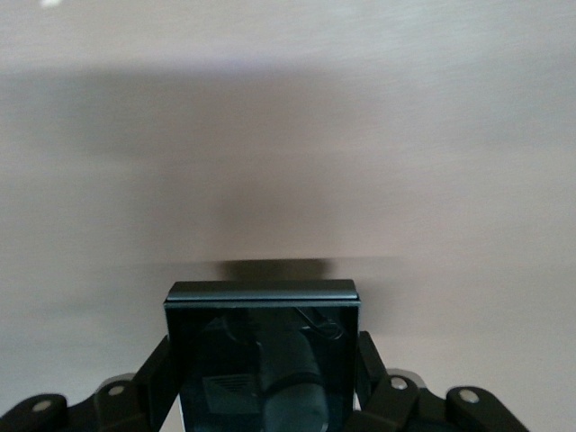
Query: Length of the straight line joining the spot at pixel [34, 302] and the black glossy phone at [261, 360]? No need to be exact. Spell it out.
Result: Eleven centimetres.
Query: Tell me if the spot at pixel [216, 294] is nearer to the camera than 27 centimetres.
Result: Yes.
Query: The black glossy phone at [261, 360] or the spot at pixel [61, 270], farther from camera?
Result: The spot at pixel [61, 270].
Query: What is the distance between the spot at pixel [216, 294] and the spot at pixel [535, 42], measured point to point? No need to be exact. Spell it out.
Result: Fifteen centimetres.
Query: Estimate the camera's range to the spot at pixel [461, 54]. No need to be exact. Spell it out.
Result: Twelve centimetres.
Query: Depth reading at the spot at pixel [535, 42]? No need to be exact. Spell it out.
Result: Twelve centimetres.
